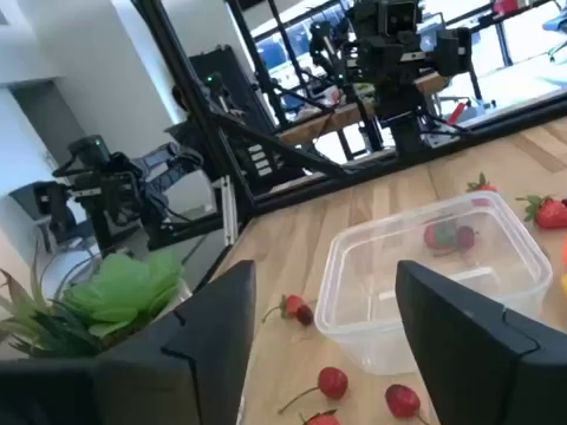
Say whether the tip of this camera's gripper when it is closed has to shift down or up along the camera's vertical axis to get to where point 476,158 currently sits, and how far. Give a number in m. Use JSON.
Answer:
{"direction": "up", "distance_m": 0.107}

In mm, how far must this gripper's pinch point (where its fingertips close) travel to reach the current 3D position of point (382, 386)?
232

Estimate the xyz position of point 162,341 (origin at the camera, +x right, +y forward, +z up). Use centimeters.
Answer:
(-1.9, 6.2, -2.1)

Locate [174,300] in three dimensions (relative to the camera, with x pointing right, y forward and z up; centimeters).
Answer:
(-13.5, 48.6, -10.9)

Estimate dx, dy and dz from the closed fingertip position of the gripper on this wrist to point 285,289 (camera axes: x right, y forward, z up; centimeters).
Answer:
(-1.3, 38.9, -8.1)

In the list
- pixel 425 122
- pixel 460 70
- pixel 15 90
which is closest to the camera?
pixel 460 70

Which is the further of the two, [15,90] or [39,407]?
[15,90]

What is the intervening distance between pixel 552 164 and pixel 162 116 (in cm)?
403.3

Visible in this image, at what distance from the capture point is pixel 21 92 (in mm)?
3733

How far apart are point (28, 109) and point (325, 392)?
4374 millimetres

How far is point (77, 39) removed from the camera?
3951 mm

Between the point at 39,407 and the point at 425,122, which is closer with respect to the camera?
the point at 39,407

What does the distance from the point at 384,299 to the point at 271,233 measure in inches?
13.50

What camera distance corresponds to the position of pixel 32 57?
3950mm

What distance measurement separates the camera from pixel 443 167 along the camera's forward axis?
649mm

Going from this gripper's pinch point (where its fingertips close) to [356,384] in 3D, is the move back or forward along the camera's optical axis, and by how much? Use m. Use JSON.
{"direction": "forward", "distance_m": 0.203}

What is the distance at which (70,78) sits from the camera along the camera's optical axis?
13.444ft

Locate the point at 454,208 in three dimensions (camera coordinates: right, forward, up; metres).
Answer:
(0.171, 0.379, 0.004)

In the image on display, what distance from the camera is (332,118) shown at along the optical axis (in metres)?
1.76

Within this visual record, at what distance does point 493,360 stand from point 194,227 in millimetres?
867

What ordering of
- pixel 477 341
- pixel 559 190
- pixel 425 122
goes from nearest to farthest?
pixel 477 341 < pixel 559 190 < pixel 425 122

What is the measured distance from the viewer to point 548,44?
407.2 centimetres

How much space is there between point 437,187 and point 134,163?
0.66 m

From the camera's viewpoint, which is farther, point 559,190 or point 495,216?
point 559,190

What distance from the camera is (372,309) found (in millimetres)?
389

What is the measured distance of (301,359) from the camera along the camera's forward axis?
36.6 centimetres

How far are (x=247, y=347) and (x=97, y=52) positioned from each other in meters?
4.61
